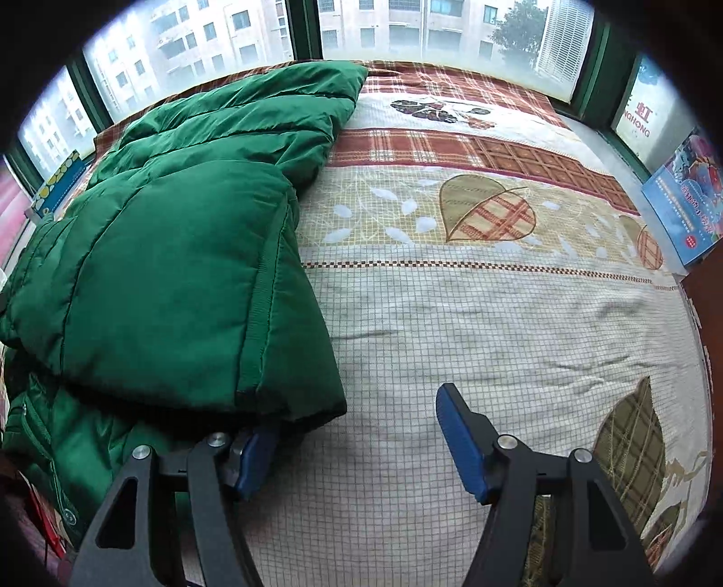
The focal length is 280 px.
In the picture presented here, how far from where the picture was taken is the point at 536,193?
8.06 inches

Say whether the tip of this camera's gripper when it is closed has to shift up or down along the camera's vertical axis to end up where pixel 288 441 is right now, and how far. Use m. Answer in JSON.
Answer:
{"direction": "down", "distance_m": 0.029}

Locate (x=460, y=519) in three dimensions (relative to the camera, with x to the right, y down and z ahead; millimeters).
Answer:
(47, 101, 100)

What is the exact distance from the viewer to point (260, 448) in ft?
0.257

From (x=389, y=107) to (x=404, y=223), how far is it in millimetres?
226

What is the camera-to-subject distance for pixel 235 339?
3.27 inches

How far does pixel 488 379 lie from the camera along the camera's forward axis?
0.134 metres

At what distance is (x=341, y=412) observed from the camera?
0.108 meters

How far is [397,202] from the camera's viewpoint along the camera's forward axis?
0.197m

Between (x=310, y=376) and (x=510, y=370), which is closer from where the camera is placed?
(x=310, y=376)

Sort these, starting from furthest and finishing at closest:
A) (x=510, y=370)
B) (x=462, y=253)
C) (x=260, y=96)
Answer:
(x=260, y=96) → (x=462, y=253) → (x=510, y=370)

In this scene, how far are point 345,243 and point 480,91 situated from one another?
1.352ft

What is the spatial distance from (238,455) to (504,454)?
7.9 centimetres

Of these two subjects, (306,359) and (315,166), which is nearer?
(306,359)

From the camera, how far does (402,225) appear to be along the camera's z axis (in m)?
0.185

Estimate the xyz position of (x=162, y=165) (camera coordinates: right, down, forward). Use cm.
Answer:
(-19.1, -13.9, 18.6)

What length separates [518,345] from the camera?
141mm

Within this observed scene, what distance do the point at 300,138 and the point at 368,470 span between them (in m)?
0.239

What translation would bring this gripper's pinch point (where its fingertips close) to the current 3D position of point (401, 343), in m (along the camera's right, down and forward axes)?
(0.019, -0.019, 0.016)

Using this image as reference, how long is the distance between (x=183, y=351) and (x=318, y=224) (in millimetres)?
137

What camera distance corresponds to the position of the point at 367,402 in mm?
132

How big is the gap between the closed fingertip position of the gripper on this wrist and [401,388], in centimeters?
1.9

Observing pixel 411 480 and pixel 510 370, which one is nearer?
pixel 411 480

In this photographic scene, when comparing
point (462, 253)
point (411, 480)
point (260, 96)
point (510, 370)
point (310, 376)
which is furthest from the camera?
point (260, 96)

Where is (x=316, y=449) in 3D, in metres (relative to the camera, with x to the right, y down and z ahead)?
(-0.023, 0.067, 0.122)

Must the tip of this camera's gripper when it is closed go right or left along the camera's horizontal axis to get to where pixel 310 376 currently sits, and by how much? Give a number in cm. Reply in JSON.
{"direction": "left", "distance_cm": 1.9}

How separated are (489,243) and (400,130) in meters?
0.176
